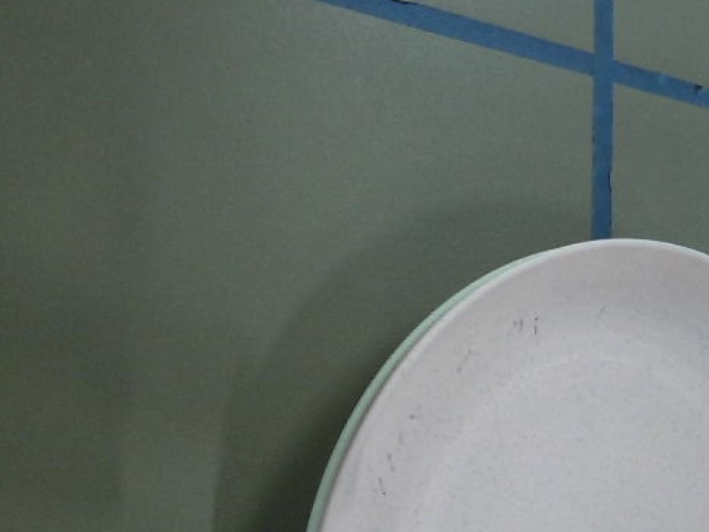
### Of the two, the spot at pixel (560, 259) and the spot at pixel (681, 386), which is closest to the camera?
spot at pixel (560, 259)

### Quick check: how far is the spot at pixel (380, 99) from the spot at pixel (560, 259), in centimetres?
8.4

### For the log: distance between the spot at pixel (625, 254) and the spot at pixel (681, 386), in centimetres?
6.4

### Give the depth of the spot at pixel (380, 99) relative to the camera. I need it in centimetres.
24.4

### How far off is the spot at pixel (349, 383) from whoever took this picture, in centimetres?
22.6

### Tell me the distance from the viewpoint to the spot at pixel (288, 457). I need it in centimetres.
21.6

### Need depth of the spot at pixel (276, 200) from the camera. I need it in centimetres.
22.6

